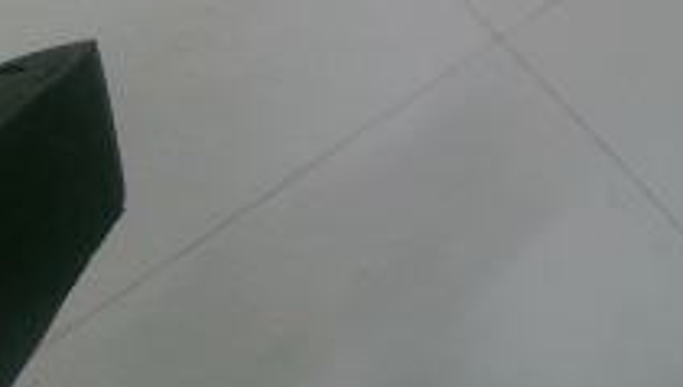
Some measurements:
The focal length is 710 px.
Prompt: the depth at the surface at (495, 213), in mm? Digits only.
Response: 185

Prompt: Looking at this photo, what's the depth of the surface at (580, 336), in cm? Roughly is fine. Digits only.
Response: 17

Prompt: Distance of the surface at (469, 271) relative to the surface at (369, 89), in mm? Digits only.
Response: 58

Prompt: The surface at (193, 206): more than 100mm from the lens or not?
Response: yes

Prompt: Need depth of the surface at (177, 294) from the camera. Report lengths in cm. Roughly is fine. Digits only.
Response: 17

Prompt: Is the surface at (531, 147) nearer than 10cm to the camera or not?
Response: no

